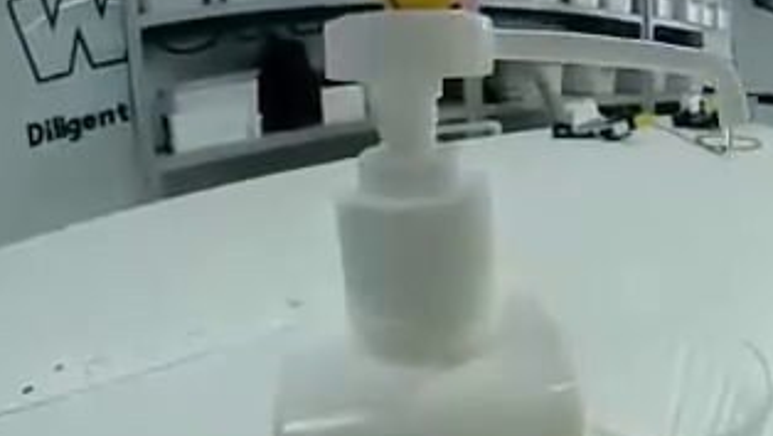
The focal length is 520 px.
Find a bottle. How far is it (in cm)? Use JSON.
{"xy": [432, 422], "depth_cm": 8.4}
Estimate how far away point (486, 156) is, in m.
0.986
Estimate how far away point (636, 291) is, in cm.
40.2
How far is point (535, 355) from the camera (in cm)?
9.2
